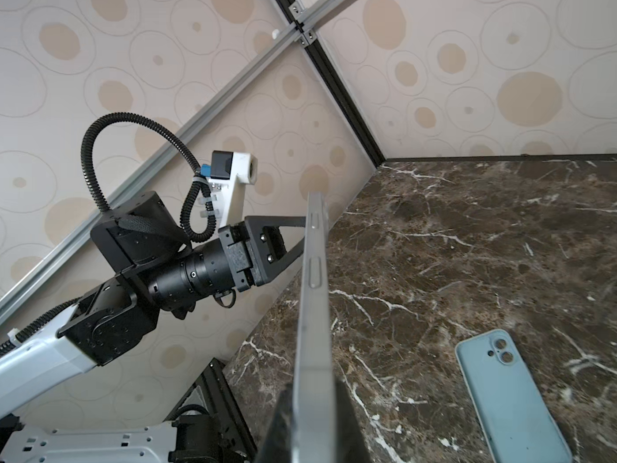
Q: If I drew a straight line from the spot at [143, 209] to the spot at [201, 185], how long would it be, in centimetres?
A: 7 centimetres
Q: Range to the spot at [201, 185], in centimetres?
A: 34 centimetres
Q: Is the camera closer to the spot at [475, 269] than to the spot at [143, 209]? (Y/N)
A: N
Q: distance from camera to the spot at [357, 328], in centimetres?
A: 57 centimetres
